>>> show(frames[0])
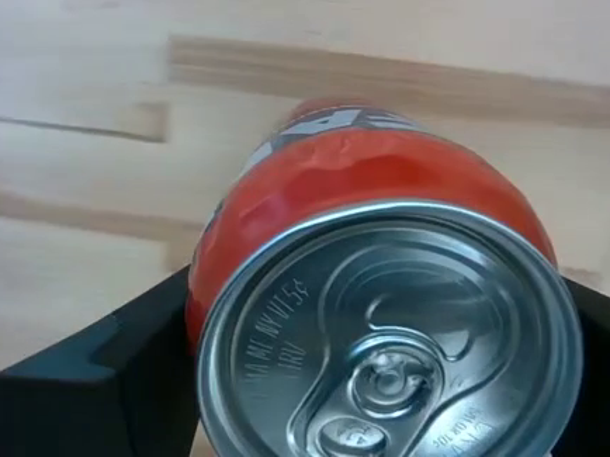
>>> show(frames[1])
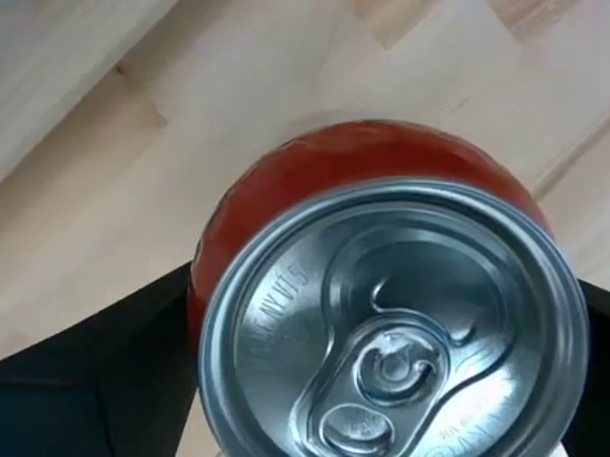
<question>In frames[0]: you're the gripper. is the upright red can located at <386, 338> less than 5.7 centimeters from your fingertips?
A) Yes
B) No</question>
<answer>A</answer>
